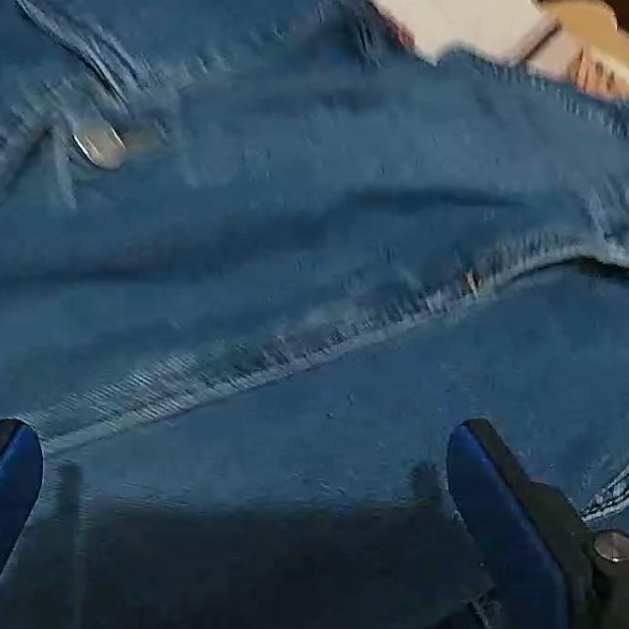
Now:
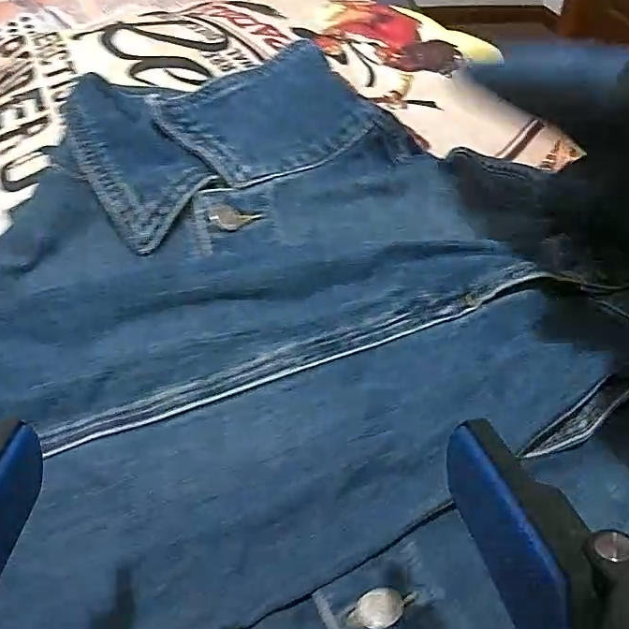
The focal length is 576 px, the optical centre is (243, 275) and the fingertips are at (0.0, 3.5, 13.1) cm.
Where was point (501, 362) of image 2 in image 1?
[514, 382]
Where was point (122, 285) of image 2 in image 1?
out of view
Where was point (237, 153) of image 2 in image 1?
[130, 46]
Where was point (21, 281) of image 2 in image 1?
out of view
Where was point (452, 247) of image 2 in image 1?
[449, 196]
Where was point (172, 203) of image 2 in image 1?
[24, 125]
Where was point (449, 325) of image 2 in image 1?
[439, 325]
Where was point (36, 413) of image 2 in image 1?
out of view
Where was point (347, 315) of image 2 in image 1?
[281, 306]
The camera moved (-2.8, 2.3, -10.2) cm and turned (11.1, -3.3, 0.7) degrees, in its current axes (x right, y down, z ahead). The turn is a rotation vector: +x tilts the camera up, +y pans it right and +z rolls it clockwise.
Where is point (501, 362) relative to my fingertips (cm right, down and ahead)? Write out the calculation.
In image 1: (514, 382)
Lens distortion: large, but it has little effect on this depth
Corrected for the turn = (514, 382) rotated by (-11.1, 3.3, -0.7) degrees = (575, 505)
Disparity in y = 505 - 362 = 143 px
Pixels from centre = 505 - 275 = 230 px
Depth = (focal length · move down - pixels from centre · move ahead) / disparity = (576 · 2.3 - 230 · (-10.2)) / 143 = (1324.8 - (-2346)) / 143 = 3670.8 / 143 = 25.7 cm
Right of the camera ≈ 12.5 cm
Down from the camera ≈ 4.2 cm
From the fingertips = (right, down, depth) - fingertips = (12.5, 4.2, 25.7) - (0.0, 3.5, 13.1) = (12.5, 0.7, 12.6) cm
If I closed now, would that point be between the fingertips? no
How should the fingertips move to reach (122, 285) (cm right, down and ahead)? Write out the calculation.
In image 1: out of view, so can't triangulate
Depth by eye ≈ 27.9 cm
Right of the camera = (x - centre x) · depth / focal length = (122 - 243) · 27.9 / 576 = -5.9 cm
Down from the camera = (y - centre y) · depth / focal length = (285 - 275) · 27.9 / 576 = 0.5 cm
From the fingertips = (right, down, depth) - fingertips = (-5.9, 0.5, 27.9) - (0.0, 3.5, 13.1) = (-5.9, -3.0, 14.8) cm
If I closed now, would that point be between the fingertips? no
